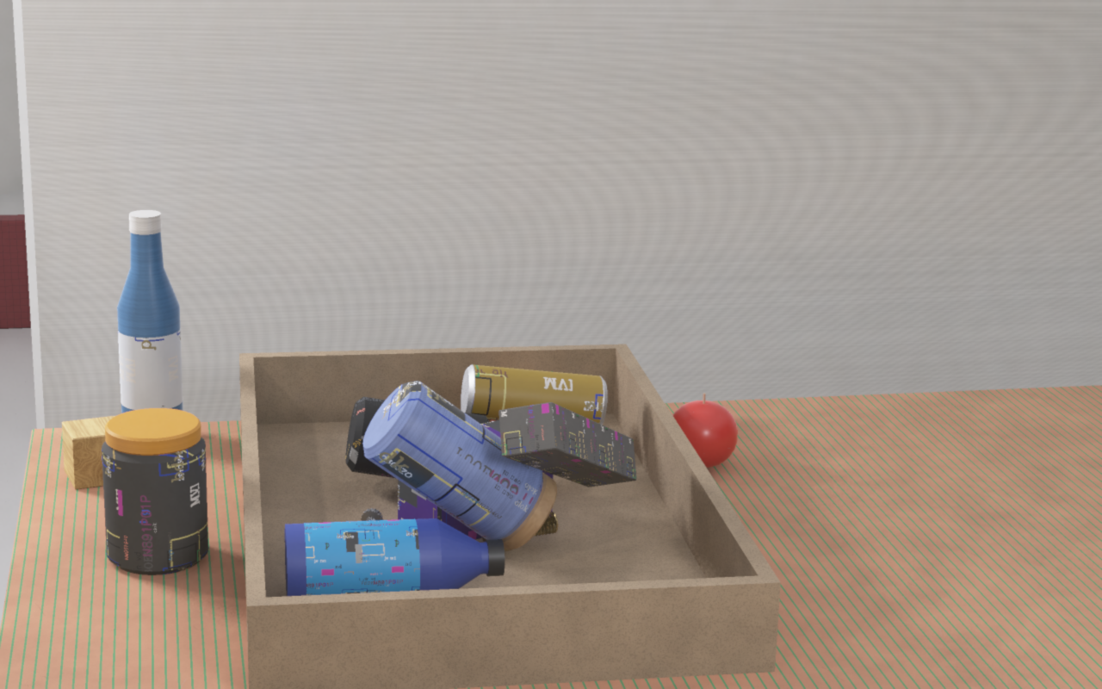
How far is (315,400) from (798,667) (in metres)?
0.675

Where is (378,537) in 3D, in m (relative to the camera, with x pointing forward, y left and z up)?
(1.566, 0.138, -0.155)

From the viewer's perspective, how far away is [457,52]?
2301 millimetres

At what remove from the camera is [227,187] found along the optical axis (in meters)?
2.297

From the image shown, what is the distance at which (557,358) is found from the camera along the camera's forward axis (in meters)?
2.026

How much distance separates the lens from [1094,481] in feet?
6.274

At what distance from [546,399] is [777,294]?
0.697 meters

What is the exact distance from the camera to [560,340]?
243.5 centimetres

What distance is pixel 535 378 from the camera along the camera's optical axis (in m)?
1.857

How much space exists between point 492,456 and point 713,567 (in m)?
0.212

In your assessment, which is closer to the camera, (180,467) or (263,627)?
(263,627)

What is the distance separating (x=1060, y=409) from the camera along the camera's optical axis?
2.114 meters

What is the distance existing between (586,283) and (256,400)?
1.860 feet

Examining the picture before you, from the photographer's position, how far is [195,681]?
1467 mm

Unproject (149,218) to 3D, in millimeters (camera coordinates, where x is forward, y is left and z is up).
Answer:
(1875, 385, 121)

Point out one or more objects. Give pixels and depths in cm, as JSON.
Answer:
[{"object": "can", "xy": [531, 389], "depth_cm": 184.9}, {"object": "box", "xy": [566, 444], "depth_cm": 156.0}]

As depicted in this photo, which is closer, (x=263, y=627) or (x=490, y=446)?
(x=263, y=627)

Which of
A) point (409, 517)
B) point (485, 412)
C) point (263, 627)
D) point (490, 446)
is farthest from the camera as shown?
point (485, 412)
